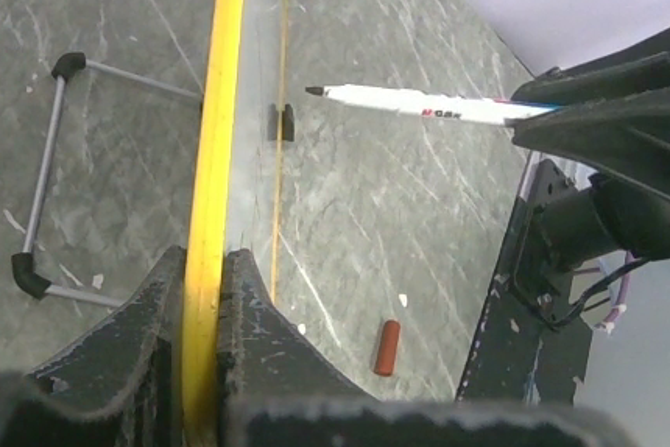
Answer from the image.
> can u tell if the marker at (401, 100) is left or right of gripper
Right.
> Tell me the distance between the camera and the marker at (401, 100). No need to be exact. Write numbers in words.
Ten inches.
